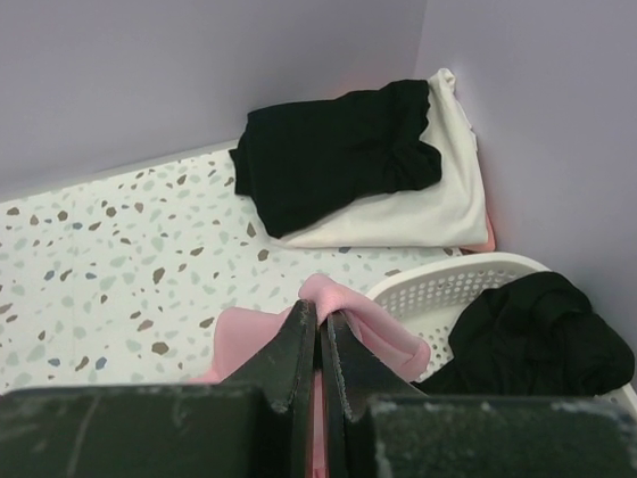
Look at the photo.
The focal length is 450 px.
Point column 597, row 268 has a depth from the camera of 438 mm.
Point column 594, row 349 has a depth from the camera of 410 mm.
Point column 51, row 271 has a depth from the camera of 600 mm.
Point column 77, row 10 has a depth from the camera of 529 mm.
